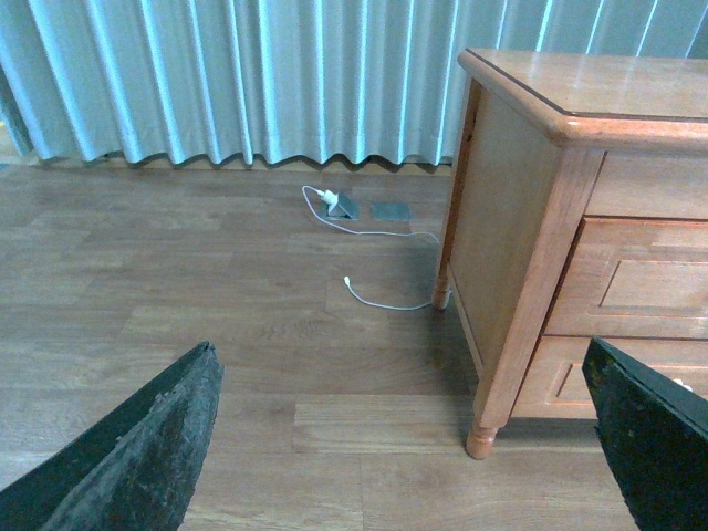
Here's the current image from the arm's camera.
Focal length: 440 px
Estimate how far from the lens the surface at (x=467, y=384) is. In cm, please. 81.1 cm.
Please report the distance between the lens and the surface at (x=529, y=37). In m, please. 1.440 m.
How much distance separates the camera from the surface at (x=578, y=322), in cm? 50.2 cm.
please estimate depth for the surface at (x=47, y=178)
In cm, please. 154.1 cm.
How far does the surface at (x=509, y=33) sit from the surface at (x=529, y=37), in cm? 6.6 cm.
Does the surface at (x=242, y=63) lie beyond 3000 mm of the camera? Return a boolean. False
